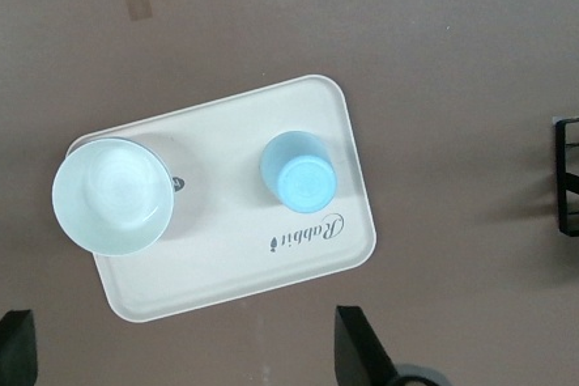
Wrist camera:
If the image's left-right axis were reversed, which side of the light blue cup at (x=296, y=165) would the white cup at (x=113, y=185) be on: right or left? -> Right.
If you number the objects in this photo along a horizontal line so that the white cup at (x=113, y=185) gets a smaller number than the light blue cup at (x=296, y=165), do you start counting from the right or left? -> Left.
